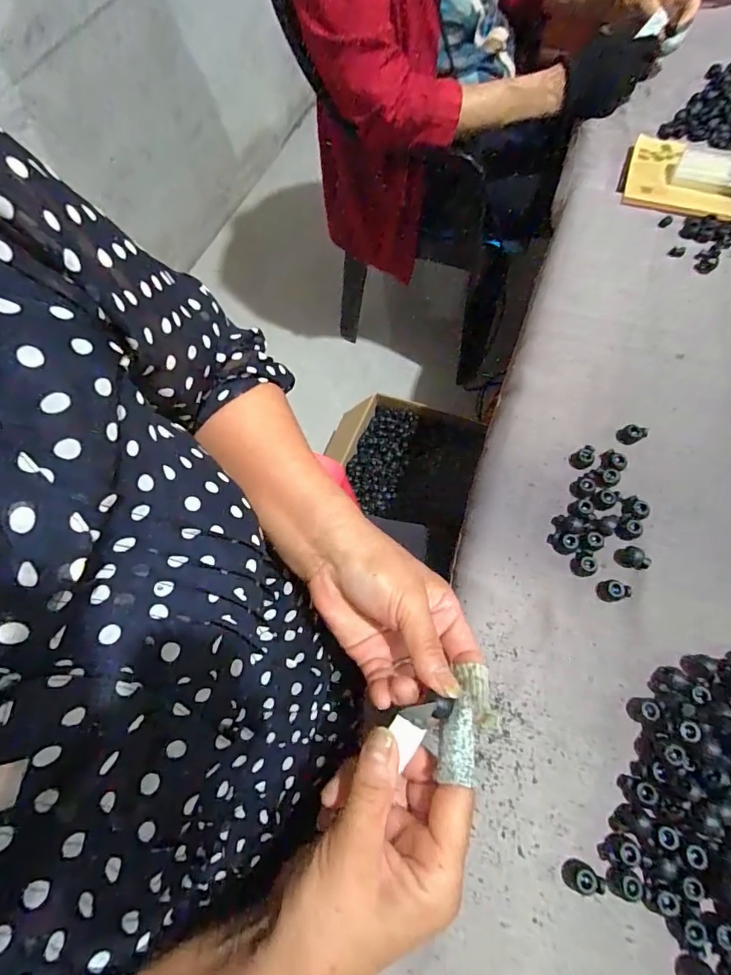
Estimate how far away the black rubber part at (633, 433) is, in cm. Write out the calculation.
Edge pixels: (617, 441), (645, 427)
Physical span ≈ 2.7 cm
Span in pixels = √((645 − 617)² + (441 − 427)²) = 31 px
Focal length ≈ 460 px
Depth = focal length × physical span ÷ span in pixels = 460 × 2.7 ÷ 31 = 40.1 cm
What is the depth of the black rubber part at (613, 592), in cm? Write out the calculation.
Edge pixels: (595, 592), (631, 589)
Physical span ≈ 2.6 cm
Span in pixels = √((631 − 595)² + (592 − 589)²) = 36 px
Depth = focal length × physical span ÷ span in pixels = 460 × 2.6 ÷ 36 = 33.2 cm
